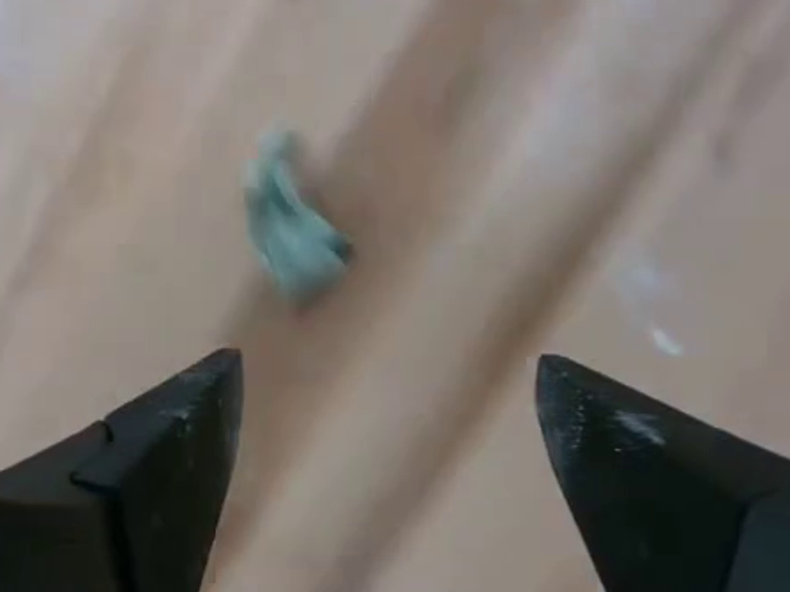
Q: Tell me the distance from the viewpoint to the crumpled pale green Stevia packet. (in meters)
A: Around 0.181 m
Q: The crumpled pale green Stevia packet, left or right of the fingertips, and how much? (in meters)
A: Left: 0.028 m
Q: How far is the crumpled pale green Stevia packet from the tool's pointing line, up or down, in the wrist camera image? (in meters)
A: Up: 0.009 m
